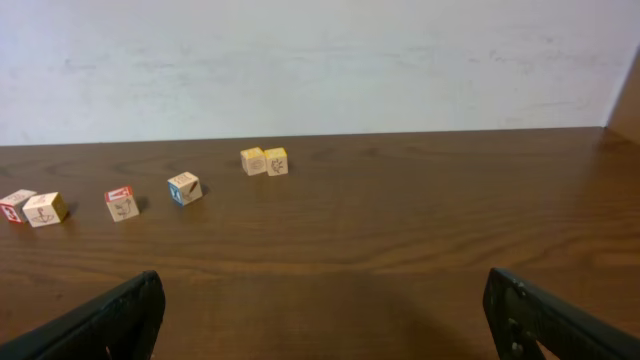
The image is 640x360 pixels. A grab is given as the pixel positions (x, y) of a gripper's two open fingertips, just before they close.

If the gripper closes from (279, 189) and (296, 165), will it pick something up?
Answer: No

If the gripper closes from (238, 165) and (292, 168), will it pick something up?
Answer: Yes

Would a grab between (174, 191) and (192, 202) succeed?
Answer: Yes

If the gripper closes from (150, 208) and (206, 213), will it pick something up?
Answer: No

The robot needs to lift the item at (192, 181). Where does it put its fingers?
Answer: [[162, 191], [214, 196]]

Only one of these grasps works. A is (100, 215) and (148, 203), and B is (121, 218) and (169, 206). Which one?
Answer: A

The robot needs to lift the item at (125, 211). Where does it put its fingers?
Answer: [[103, 223], [142, 195]]

